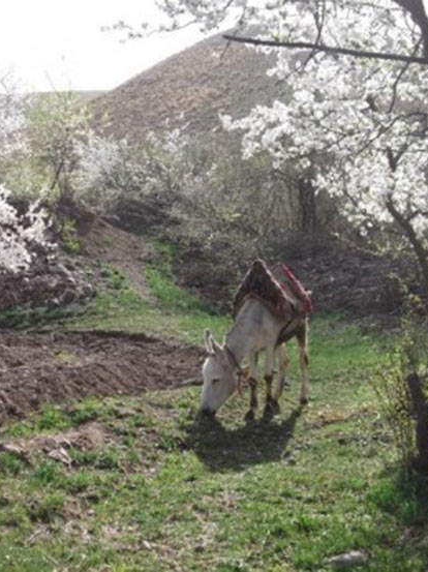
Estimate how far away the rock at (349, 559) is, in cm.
549.2
